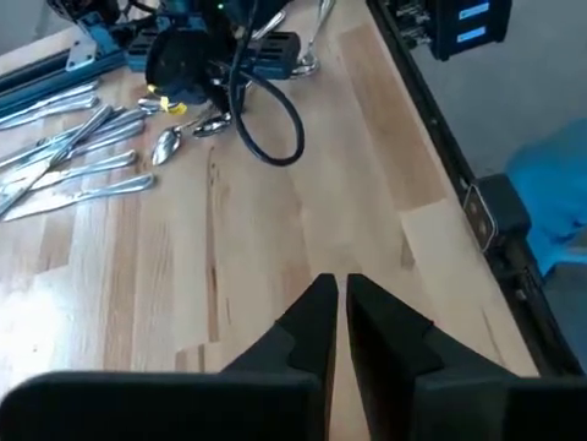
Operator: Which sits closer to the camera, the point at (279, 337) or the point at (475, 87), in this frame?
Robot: The point at (279, 337) is the nearer one.
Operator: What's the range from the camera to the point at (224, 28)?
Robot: Roughly 38.1 cm from the viewpoint.
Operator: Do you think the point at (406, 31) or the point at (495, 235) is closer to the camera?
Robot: The point at (495, 235) is in front.
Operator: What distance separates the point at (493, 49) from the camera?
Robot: Depth: 135.1 cm.
